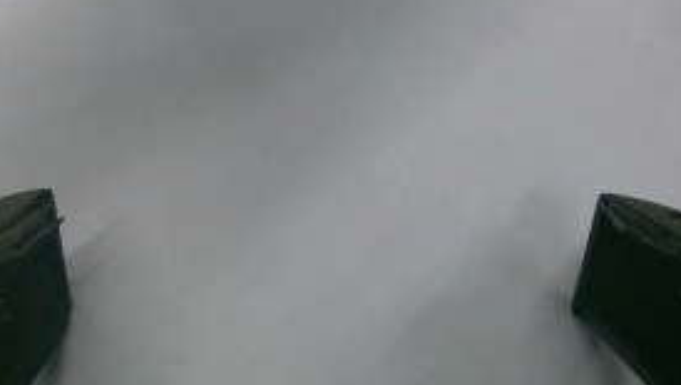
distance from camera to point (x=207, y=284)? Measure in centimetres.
9.6

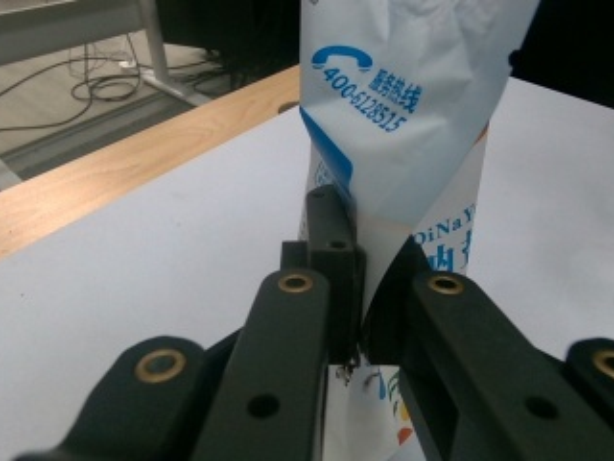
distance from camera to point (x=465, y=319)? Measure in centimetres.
6.6

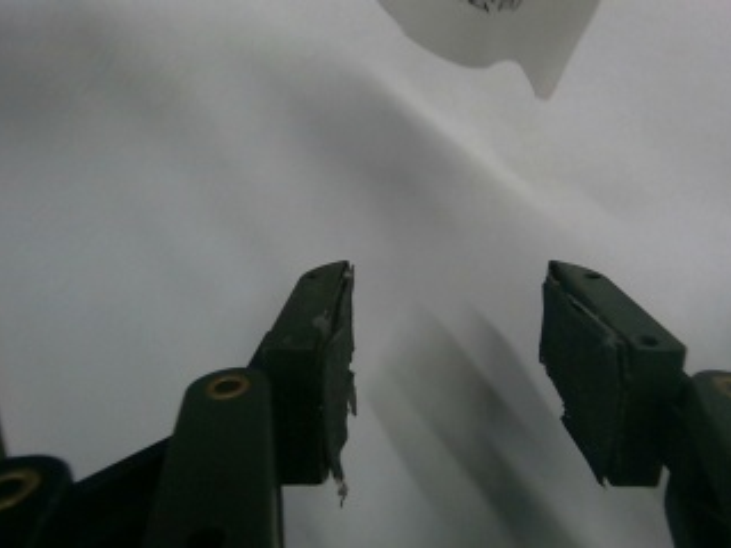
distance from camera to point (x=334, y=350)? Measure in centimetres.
7.8

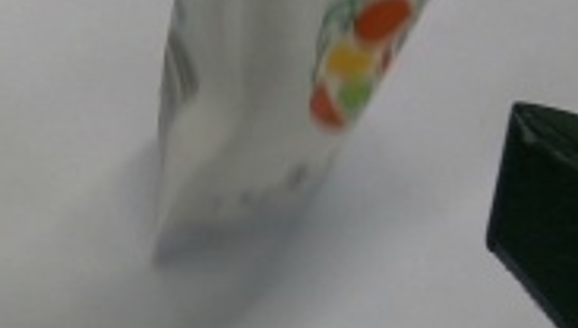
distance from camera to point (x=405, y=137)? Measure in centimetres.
23.3

